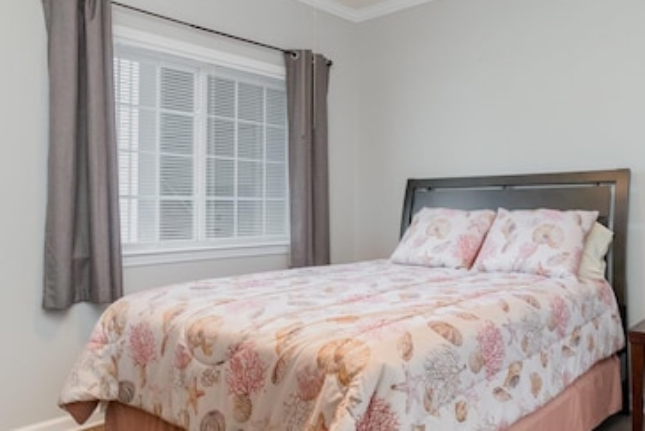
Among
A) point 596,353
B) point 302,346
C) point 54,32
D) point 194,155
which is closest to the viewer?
point 302,346

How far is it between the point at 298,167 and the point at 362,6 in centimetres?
143

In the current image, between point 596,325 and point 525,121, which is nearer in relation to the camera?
point 596,325

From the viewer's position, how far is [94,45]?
307 centimetres

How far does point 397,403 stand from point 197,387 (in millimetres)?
759

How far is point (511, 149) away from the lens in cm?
354

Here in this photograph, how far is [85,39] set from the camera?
3069 mm

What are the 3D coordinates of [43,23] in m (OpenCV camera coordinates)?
(-1.36, -0.95, 3.01)

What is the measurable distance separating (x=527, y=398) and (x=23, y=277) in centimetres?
245

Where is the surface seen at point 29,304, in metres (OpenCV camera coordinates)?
(-1.43, 0.44, 2.98)

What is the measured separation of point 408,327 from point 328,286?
0.90 m

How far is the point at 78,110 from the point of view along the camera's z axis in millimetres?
3064

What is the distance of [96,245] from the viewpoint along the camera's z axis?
304cm

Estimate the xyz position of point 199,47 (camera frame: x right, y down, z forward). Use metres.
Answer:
(-0.74, -1.04, 3.63)

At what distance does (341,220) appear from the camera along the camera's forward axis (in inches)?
176

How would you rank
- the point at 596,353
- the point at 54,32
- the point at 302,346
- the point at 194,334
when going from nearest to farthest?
the point at 302,346, the point at 194,334, the point at 596,353, the point at 54,32

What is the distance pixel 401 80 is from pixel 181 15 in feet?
5.32

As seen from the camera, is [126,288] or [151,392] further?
[126,288]

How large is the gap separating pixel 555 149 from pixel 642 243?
2.54ft

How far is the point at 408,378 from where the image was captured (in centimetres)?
147

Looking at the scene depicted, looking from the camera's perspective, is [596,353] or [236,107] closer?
[596,353]

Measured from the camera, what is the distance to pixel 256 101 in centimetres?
399

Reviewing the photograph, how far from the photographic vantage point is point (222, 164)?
3807 mm
